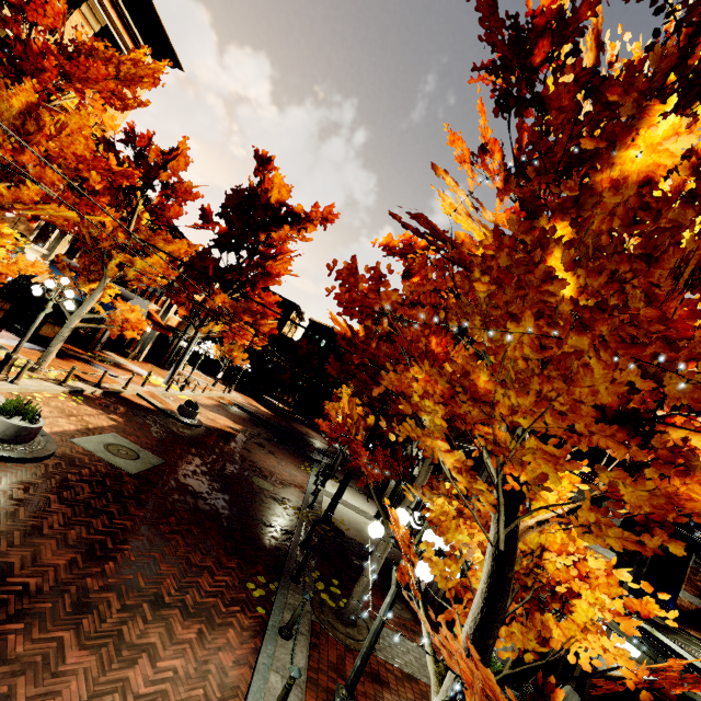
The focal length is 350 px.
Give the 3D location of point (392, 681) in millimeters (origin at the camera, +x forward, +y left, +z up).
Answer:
(7062, -850, -6676)

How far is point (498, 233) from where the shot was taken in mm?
2283

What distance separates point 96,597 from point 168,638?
51.2 inches

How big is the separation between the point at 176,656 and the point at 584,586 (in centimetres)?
575

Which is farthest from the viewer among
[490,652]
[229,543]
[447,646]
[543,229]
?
[229,543]

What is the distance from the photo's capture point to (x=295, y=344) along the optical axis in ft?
181

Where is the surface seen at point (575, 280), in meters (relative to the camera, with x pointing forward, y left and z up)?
(2.60, -1.67, 0.52)

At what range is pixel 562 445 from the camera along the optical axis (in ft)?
9.68

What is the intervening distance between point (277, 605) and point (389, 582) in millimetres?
5555

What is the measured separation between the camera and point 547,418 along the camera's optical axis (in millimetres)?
2510

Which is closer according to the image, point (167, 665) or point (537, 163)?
point (537, 163)

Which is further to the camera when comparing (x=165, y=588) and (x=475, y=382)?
(x=165, y=588)

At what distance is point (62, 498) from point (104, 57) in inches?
429

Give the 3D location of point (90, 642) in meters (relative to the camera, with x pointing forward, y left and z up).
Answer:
(4.84, 3.59, -4.03)

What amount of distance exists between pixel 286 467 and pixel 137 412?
8103 mm

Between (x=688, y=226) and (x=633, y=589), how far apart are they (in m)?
10.7

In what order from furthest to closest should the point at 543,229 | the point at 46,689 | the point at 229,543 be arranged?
1. the point at 229,543
2. the point at 46,689
3. the point at 543,229

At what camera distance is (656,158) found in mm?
2012

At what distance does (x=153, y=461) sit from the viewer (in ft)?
37.2

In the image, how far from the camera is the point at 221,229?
25.4 m

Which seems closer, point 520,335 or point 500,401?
point 520,335

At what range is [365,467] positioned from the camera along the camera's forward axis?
882 cm

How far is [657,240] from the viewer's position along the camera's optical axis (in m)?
2.14
